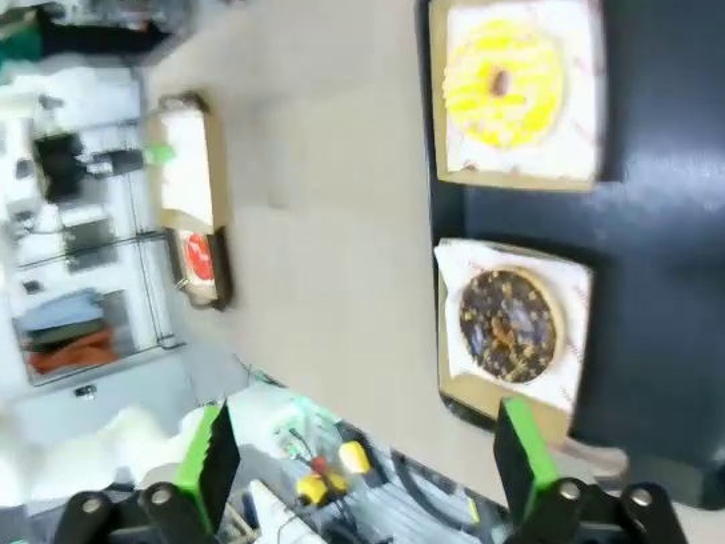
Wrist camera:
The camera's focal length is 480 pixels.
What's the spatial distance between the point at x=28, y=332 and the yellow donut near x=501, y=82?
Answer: 438.0 cm
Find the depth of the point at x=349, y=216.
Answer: 53.0 cm
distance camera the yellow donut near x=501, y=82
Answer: 30.8 cm
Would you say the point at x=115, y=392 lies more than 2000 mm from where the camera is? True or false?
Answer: True
